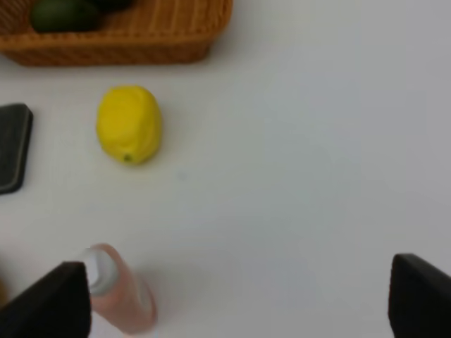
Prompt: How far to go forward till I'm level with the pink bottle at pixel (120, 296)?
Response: 121mm

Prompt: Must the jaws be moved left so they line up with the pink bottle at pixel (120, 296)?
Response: yes

